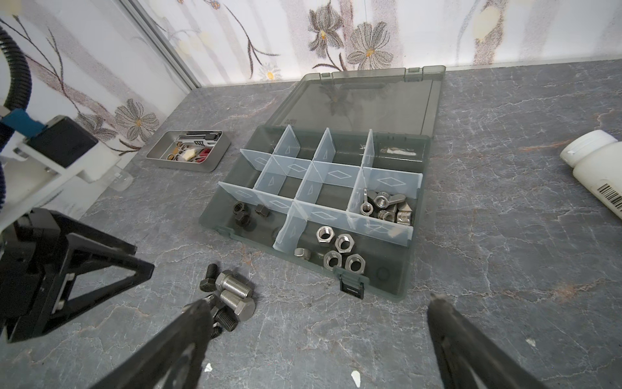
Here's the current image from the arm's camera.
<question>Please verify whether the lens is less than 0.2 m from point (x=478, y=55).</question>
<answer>No</answer>
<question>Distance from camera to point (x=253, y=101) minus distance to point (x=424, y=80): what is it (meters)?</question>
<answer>0.169</answer>
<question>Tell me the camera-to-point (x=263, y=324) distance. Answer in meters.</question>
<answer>0.276</answer>
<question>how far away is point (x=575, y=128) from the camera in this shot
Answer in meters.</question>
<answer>0.289</answer>
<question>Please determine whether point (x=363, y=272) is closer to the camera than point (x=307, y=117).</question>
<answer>Yes</answer>
